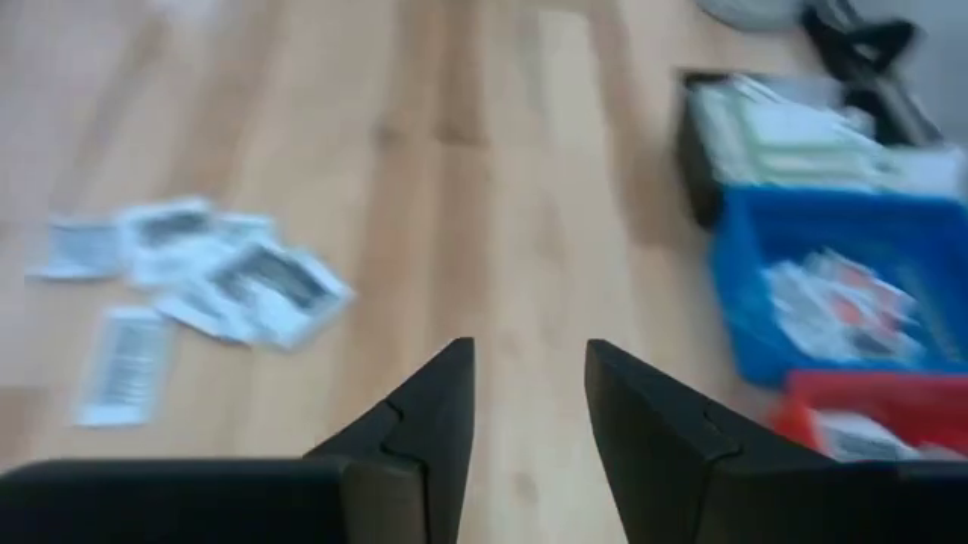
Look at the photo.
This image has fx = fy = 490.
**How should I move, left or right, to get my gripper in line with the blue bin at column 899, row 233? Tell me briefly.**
right

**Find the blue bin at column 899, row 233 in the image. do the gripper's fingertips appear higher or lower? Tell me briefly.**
In the image, the gripper's fingertips appear lower than the blue bin at column 899, row 233.

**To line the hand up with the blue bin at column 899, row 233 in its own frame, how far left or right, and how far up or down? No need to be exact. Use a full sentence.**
Move the gripper 255 mm to the right and 29 mm down.

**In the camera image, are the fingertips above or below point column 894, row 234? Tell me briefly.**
The fingertips appear below point column 894, row 234 in the camera image.

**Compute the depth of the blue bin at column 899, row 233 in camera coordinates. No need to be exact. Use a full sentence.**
The camera is 313 mm from the blue bin at column 899, row 233.

